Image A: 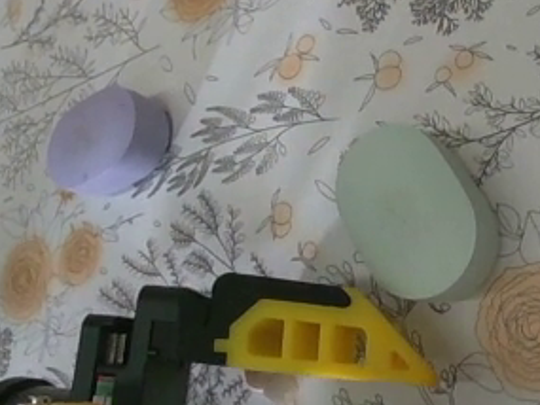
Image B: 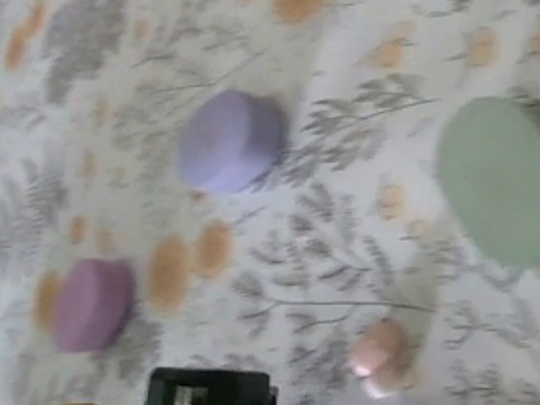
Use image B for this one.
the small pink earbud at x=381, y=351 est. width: 0.024 metres
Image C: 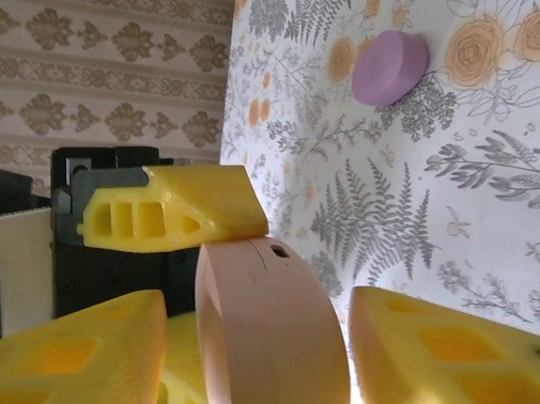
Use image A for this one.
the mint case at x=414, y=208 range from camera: 0.225 metres
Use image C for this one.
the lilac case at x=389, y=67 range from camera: 0.274 metres
